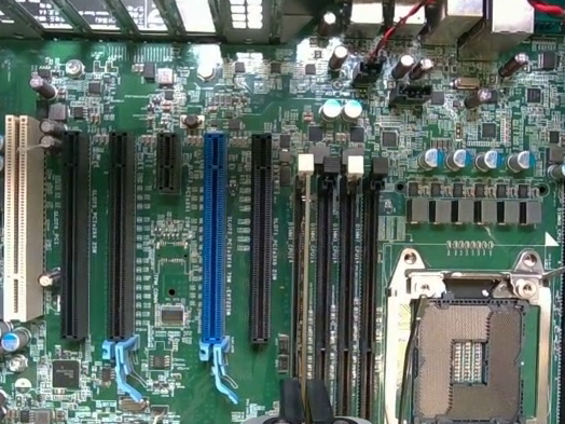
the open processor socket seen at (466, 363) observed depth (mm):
194
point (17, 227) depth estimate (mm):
174
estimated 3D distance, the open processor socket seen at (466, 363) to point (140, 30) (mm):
209
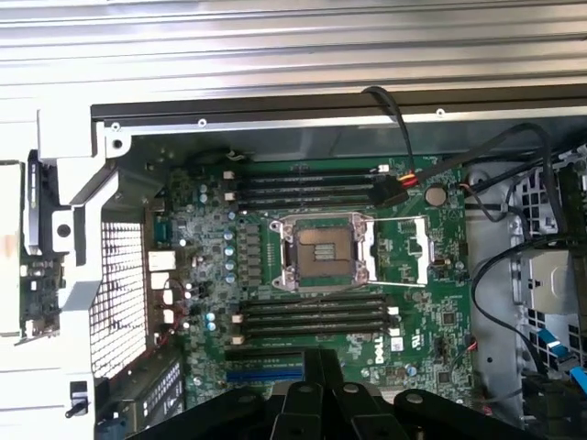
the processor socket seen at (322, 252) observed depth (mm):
360
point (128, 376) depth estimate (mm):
283
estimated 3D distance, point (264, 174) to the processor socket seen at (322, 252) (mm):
96
